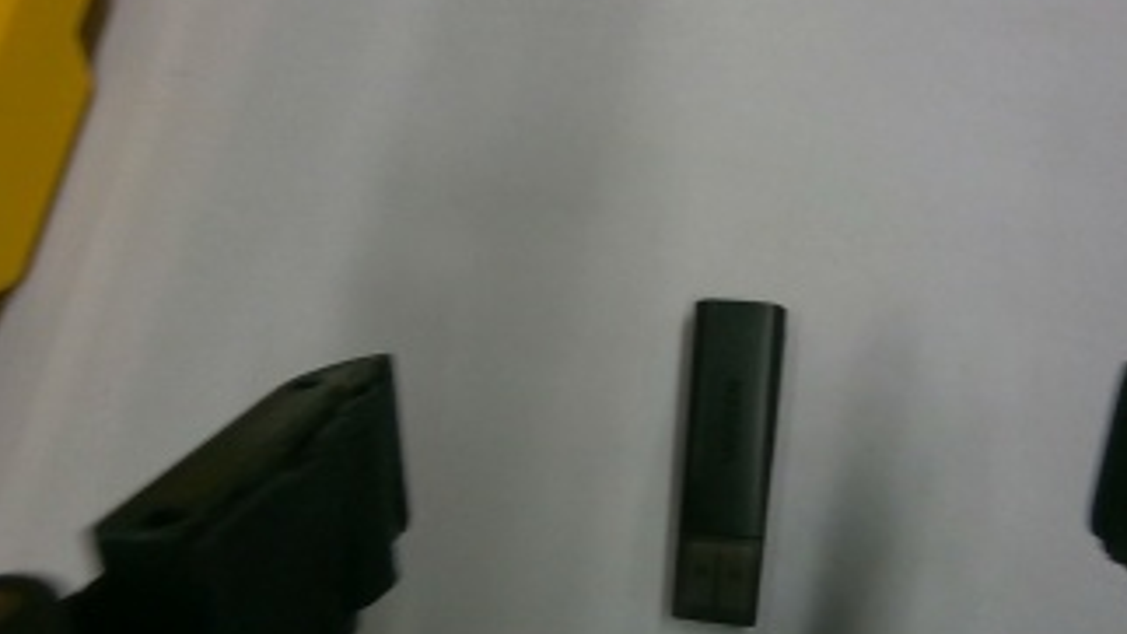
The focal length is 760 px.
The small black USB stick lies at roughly six inches from the camera.
